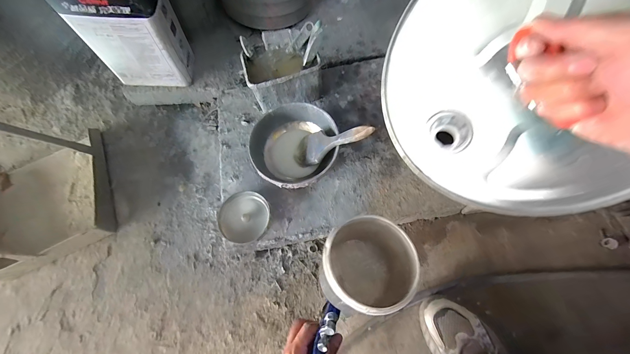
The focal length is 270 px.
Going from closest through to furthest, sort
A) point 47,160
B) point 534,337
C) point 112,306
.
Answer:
point 534,337, point 112,306, point 47,160

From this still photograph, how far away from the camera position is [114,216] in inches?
23.58

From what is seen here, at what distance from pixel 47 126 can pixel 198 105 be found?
0.351 metres

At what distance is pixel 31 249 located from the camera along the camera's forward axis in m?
0.558

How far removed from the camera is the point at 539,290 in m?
0.500

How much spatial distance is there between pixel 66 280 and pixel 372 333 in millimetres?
643

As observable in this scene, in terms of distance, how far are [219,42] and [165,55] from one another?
0.203m

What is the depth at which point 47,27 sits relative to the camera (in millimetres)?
590

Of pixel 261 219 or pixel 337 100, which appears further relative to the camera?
pixel 337 100

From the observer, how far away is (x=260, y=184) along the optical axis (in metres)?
0.565

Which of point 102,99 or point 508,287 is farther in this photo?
point 102,99

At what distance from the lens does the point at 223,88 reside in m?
0.662

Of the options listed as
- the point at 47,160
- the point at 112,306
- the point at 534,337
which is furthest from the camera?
the point at 47,160

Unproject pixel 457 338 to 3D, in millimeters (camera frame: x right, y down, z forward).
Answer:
(242, 275, 455)

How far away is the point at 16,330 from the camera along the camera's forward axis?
53.4cm

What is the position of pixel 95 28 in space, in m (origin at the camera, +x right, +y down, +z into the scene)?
(-0.394, -0.267, 0.480)

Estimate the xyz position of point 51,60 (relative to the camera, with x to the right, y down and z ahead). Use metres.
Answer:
(-0.606, -0.267, 0.615)

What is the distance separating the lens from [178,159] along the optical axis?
0.660 m

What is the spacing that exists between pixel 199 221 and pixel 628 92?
2.166 feet

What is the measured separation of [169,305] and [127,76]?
511 mm

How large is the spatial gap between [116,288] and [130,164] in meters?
0.283

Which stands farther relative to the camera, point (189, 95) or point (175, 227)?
point (189, 95)

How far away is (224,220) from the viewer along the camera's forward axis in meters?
0.516
